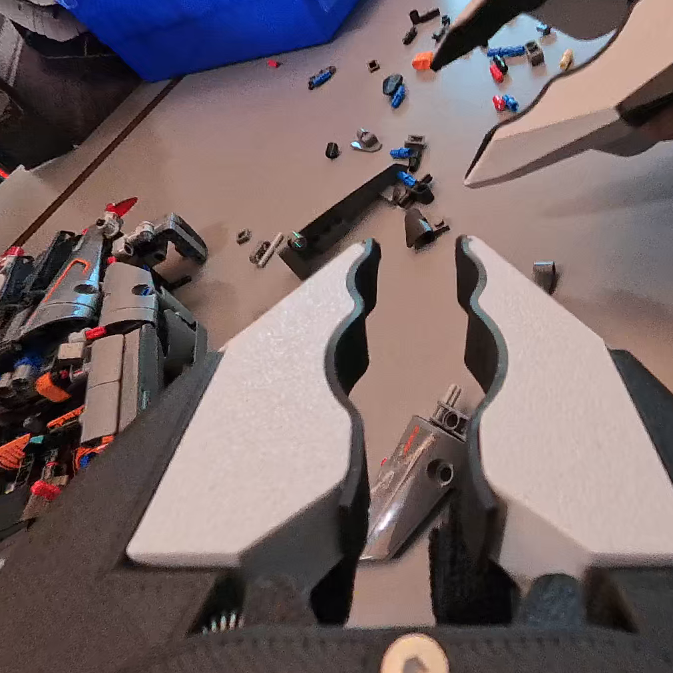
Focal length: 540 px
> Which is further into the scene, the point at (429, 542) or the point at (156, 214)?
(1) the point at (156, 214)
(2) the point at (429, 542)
(1) the point at (156, 214)
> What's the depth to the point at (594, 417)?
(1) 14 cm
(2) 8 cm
(2) 8 cm
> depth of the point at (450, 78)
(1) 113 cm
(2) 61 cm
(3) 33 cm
(3) 33 cm
